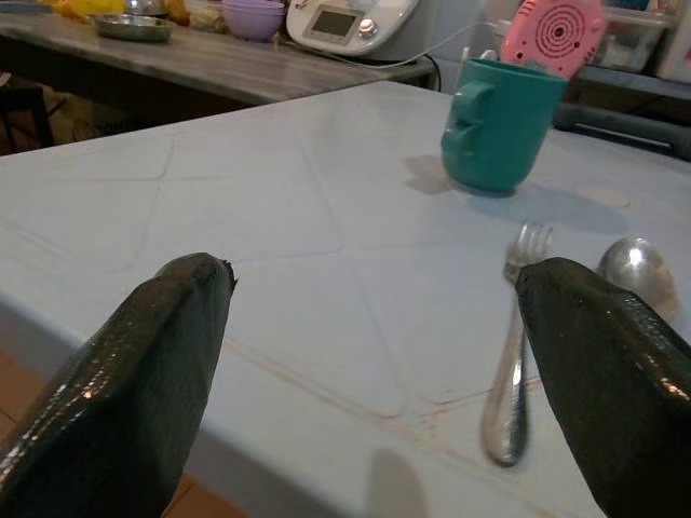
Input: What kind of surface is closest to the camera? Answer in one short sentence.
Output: It is a white tabletop with faint lines and creases on it.
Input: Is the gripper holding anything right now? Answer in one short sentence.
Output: No, its two dark fingers are open with nothing held between them.
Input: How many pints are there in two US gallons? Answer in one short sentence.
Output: There are 16 pints in two US gallons.
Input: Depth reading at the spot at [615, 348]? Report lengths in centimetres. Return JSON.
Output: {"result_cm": 6.7}
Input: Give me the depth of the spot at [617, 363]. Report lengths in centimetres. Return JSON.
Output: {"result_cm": 6.7}
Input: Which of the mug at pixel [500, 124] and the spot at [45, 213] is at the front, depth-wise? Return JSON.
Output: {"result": "spot at [45, 213]"}
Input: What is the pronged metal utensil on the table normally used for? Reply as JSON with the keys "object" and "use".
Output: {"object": "fork", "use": "picking up and eating food"}
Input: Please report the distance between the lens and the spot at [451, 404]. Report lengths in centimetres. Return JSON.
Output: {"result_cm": 15.8}
